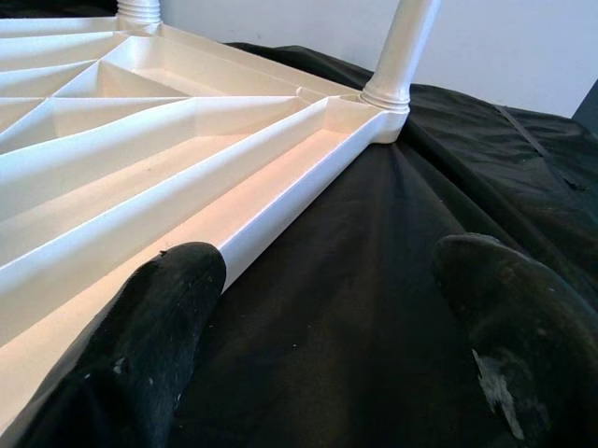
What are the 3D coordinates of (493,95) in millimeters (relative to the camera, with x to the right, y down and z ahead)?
(282, -179, 542)

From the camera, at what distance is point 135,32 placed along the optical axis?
0.35 metres

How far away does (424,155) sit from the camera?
1.012 ft

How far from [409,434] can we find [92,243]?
0.377ft

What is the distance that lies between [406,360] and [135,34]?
362mm

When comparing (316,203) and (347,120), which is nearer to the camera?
(316,203)

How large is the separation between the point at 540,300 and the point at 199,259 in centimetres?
6.9

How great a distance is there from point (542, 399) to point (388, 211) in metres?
0.16

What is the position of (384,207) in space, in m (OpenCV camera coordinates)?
(0.051, -0.007, 0.224)

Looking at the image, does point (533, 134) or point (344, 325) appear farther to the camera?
point (533, 134)

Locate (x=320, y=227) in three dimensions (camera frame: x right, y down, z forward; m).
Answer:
(0.011, 0.004, 0.196)

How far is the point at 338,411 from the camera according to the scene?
0.369ft

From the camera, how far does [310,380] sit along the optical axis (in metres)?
0.12

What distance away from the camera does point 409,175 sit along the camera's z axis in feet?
0.87

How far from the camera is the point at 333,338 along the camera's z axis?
0.14 m

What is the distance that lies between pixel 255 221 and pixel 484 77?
51.9 cm

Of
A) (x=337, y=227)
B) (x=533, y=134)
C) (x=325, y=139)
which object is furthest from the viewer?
(x=533, y=134)

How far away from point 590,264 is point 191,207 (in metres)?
0.22

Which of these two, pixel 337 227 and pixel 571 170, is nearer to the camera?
pixel 337 227

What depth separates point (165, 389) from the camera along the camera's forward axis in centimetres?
6.8

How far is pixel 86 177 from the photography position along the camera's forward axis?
6.78 inches

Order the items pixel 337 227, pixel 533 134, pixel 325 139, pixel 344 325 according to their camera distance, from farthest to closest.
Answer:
pixel 533 134 → pixel 325 139 → pixel 337 227 → pixel 344 325

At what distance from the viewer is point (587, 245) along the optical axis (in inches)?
8.85
